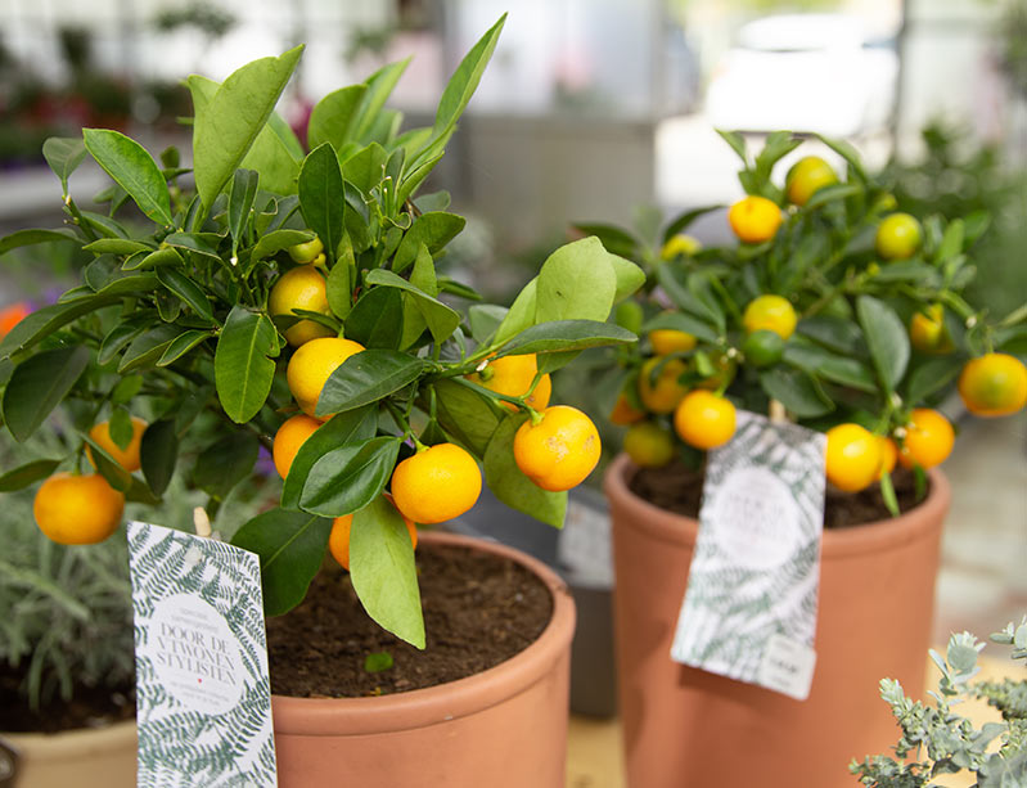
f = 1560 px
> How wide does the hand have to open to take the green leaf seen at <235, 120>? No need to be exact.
3 cm, roughly.
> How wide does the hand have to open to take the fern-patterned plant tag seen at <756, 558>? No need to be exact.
7 cm, roughly.
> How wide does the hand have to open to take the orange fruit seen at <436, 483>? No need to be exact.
4 cm, roughly.
